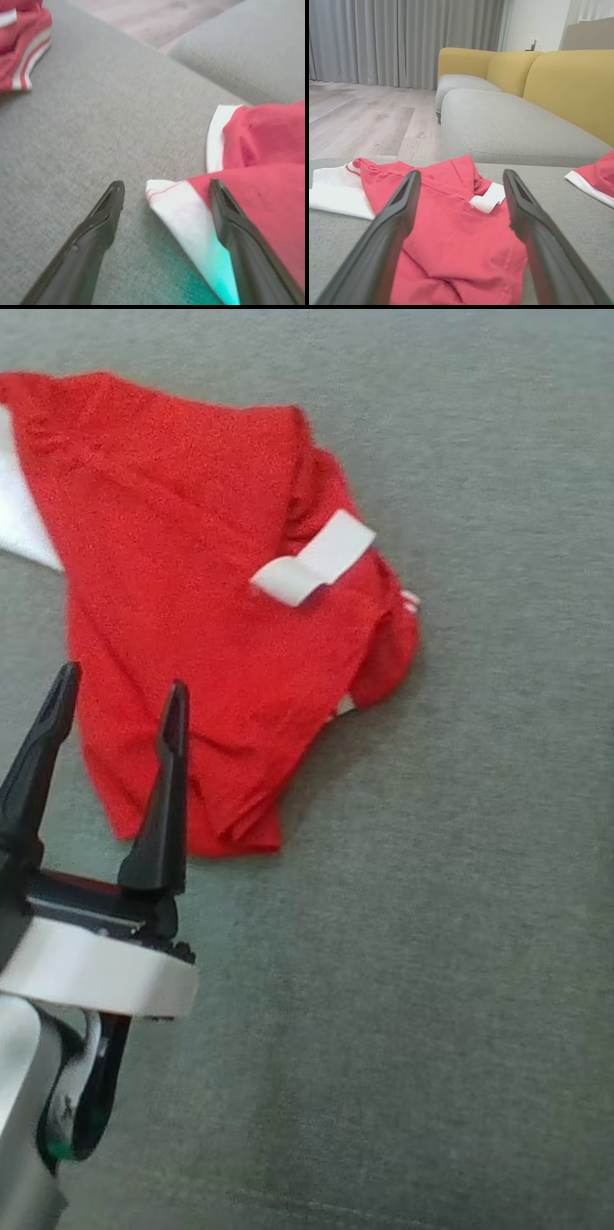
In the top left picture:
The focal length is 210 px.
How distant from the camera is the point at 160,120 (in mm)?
176

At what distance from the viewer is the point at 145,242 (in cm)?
10.8

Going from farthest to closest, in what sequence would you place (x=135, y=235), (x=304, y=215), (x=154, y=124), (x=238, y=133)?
(x=154, y=124)
(x=238, y=133)
(x=135, y=235)
(x=304, y=215)

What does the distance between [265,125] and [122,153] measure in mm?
98

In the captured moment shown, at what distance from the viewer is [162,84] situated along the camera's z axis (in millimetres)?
219

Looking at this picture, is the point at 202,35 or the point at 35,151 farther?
the point at 202,35

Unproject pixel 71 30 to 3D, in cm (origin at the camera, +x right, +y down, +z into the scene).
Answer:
(-9.1, -13.8, 24.9)

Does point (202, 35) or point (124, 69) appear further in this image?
point (202, 35)

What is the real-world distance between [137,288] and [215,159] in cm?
9.7

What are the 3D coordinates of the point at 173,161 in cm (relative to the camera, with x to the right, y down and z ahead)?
(1.5, 0.6, 14.9)

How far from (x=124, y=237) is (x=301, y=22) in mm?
859

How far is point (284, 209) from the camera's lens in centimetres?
8.3

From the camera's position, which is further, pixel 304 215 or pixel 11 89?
pixel 11 89

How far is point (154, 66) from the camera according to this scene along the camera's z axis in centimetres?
24.6

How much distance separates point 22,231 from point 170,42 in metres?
1.27

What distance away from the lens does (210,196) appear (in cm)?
9.8

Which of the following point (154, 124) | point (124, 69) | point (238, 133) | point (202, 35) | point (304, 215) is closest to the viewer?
point (304, 215)

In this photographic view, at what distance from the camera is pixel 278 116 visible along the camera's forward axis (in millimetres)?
135

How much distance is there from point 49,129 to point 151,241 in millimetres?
98

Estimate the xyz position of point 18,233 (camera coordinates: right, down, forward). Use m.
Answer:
(-0.064, 0.039, 0.100)

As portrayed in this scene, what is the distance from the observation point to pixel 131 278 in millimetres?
96

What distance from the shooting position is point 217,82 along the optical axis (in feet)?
1.29

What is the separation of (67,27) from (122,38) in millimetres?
63
